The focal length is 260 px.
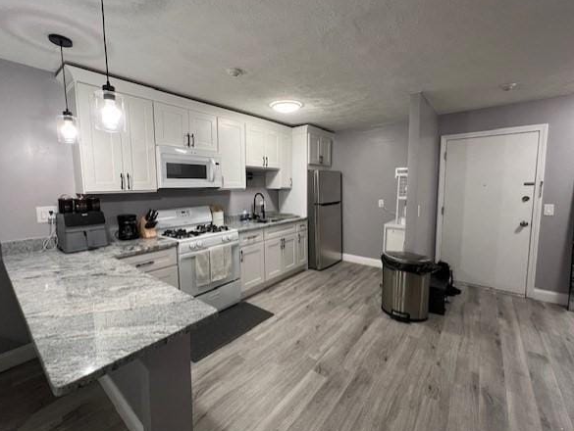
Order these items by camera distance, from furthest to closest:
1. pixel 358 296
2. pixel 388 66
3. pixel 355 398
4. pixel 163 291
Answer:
pixel 358 296 → pixel 388 66 → pixel 355 398 → pixel 163 291

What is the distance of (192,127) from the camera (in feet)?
9.08

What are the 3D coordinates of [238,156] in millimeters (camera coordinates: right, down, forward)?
(-638, -783, 3321)

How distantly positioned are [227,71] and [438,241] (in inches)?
140

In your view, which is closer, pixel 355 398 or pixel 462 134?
pixel 355 398

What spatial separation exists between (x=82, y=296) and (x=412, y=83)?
305cm

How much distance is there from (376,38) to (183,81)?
1.67m

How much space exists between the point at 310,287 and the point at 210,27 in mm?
3070

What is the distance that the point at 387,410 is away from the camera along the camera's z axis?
5.57 feet

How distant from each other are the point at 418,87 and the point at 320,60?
1.24m

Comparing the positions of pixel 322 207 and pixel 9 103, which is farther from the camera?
pixel 322 207

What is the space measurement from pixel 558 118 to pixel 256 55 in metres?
3.48

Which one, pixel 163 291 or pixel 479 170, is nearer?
pixel 163 291

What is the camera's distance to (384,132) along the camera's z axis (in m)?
4.22

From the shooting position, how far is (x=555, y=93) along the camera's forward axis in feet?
9.47

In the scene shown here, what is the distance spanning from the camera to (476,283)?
3646 millimetres

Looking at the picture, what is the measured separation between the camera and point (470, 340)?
2.43 meters

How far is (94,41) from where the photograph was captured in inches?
65.1

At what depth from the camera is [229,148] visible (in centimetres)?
319

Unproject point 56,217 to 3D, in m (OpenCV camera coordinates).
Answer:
(-1.95, 0.02, 2.09)

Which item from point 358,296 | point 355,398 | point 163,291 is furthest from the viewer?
point 358,296

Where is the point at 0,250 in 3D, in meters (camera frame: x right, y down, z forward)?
(-2.25, 0.27, 1.93)

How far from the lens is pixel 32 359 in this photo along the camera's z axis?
210cm
